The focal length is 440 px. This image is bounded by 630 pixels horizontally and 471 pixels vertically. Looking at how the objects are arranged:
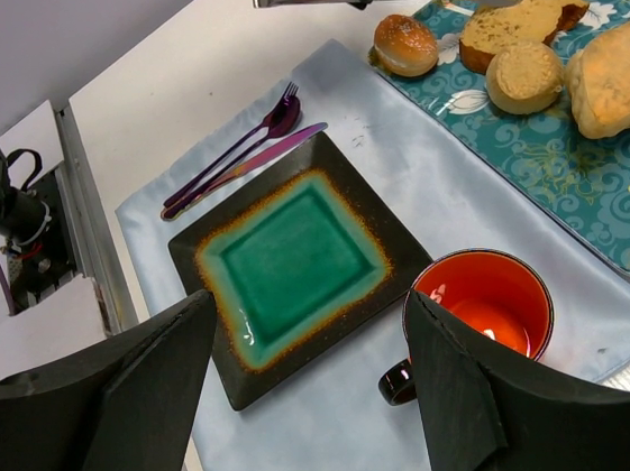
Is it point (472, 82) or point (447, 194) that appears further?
point (472, 82)

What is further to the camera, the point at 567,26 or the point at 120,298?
the point at 120,298

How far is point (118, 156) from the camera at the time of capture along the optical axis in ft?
2.096

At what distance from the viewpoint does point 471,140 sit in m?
0.418

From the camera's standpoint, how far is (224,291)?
0.436 m

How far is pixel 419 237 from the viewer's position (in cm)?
39.0

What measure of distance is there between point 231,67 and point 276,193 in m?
0.265

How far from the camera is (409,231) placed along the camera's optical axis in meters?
0.373

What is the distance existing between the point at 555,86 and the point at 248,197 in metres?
0.307

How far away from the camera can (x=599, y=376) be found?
0.917 feet

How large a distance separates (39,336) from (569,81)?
0.612 metres

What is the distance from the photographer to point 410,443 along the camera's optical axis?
1.039 feet

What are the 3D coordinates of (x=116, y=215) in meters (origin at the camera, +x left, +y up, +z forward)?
(0.257, 0.025, 0.576)

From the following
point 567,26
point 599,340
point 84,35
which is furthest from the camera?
point 84,35

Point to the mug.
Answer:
(481, 303)

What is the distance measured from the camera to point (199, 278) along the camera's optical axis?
449 mm

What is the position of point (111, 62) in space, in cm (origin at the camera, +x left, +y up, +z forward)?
(36.6, 31.2, 81.0)

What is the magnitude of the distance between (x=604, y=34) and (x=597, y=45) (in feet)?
0.055
